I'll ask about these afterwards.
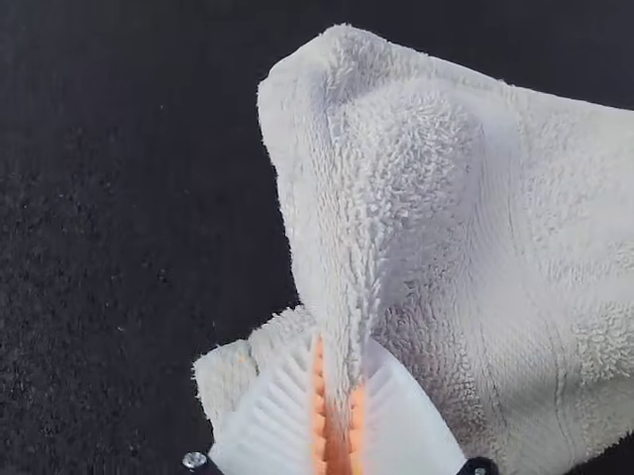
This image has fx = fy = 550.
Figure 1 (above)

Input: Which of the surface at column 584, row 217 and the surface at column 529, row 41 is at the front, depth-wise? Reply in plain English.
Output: It's the surface at column 584, row 217.
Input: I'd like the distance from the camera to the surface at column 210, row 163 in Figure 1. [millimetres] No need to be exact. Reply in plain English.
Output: Its depth is about 164 mm.
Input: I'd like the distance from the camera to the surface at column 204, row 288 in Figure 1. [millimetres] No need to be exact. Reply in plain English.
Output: Around 149 mm.
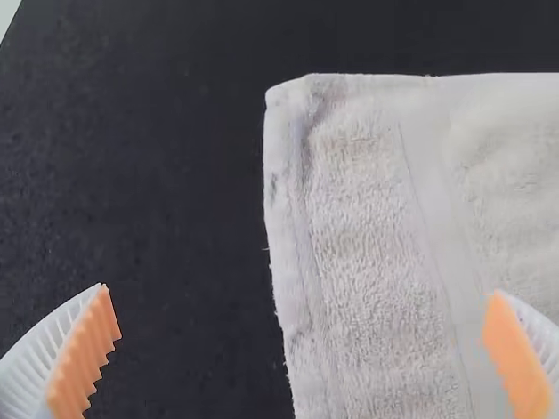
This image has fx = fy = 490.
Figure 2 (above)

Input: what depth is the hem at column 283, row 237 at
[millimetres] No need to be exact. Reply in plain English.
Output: Roughly 210 mm.
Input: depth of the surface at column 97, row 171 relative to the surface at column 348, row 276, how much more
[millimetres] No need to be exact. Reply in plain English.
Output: Estimated 37 mm.
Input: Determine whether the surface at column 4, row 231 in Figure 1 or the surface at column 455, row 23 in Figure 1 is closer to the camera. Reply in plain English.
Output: The closer one is the surface at column 4, row 231 in Figure 1.
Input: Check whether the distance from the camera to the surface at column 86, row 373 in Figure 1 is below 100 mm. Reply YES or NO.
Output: NO
